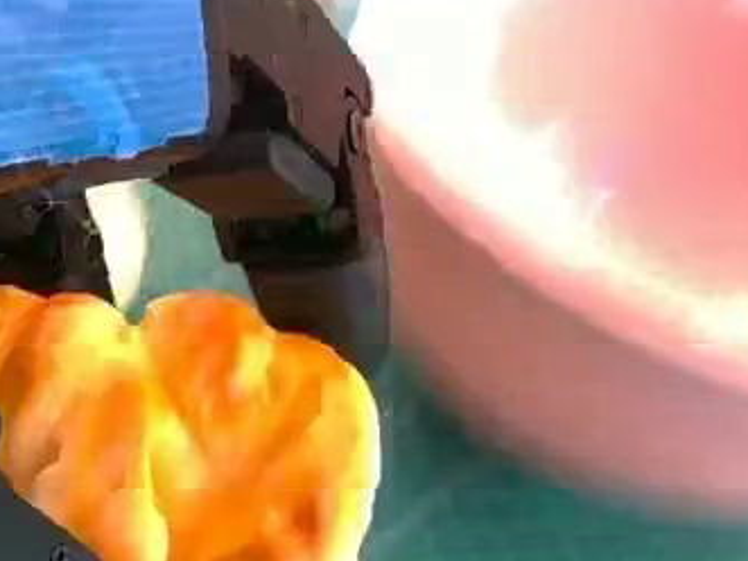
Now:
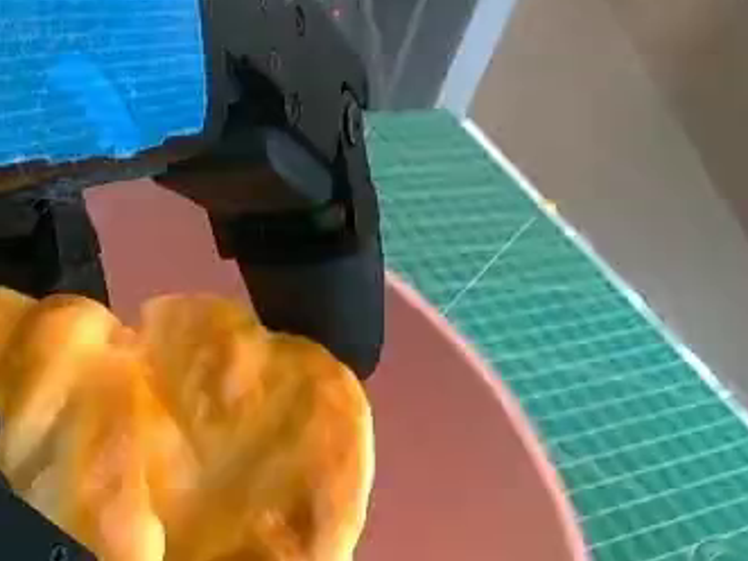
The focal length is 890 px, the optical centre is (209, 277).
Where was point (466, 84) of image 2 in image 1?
hidden
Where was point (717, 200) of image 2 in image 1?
out of view
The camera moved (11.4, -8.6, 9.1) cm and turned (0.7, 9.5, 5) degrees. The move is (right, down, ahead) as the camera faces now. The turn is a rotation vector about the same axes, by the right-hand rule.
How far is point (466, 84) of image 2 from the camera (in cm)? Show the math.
Same point in image 1: hidden, so can't triangulate
Depth by eye ≈ 134.9 cm
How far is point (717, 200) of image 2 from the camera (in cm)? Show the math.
Same point in image 1: out of view, so can't triangulate
Depth by eye ≈ 187.1 cm
